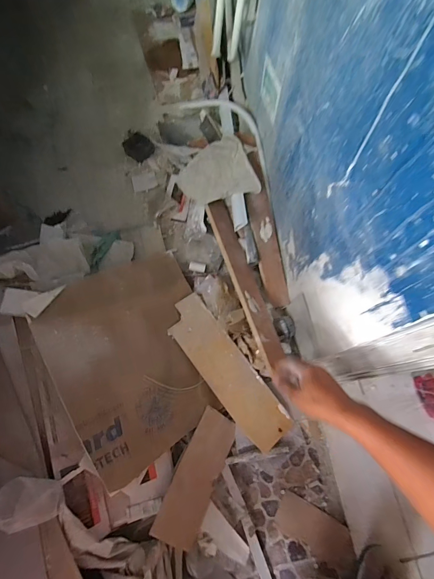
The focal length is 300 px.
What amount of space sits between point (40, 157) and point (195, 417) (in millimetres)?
954

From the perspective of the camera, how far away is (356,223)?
0.460 m

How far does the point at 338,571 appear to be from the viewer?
62.9cm

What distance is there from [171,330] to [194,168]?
1.493 ft

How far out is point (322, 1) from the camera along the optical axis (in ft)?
1.570

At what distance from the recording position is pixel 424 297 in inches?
13.71

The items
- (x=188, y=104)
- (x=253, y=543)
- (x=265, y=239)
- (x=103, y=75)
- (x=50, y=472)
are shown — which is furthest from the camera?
(x=103, y=75)

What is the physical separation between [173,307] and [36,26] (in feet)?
4.164

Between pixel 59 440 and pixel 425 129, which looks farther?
pixel 59 440

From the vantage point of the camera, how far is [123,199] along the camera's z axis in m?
0.955

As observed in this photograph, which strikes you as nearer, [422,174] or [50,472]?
[422,174]

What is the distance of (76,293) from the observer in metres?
0.638

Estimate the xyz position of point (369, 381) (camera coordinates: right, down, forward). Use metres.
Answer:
(0.385, 0.233, 0.756)

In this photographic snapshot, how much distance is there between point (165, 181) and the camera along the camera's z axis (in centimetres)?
94.4

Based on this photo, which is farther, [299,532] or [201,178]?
[201,178]

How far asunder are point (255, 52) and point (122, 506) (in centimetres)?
117.5

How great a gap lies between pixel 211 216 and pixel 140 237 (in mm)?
206

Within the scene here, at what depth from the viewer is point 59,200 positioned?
93.0cm

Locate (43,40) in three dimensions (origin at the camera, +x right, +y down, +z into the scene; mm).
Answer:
(-672, -967, 1161)

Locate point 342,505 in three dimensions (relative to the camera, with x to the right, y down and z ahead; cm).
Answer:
(28.1, 48.5, 67.1)

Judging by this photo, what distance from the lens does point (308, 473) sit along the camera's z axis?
69.6cm

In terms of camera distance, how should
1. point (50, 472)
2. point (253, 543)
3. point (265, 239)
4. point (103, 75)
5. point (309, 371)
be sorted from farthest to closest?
point (103, 75) → point (265, 239) → point (253, 543) → point (50, 472) → point (309, 371)

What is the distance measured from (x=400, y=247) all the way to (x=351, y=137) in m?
0.190
